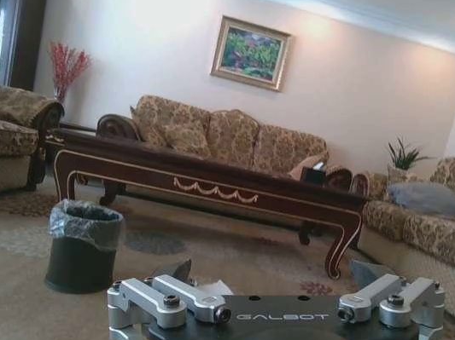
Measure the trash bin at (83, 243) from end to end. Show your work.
True size ≈ 34.5 cm
Endpoints: (79, 293), (88, 202)
Apparent size = √((88 - 79)² + (293 - 202)²) = 91 px
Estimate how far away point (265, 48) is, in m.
3.724
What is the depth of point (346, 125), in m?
3.920
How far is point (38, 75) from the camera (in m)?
3.528
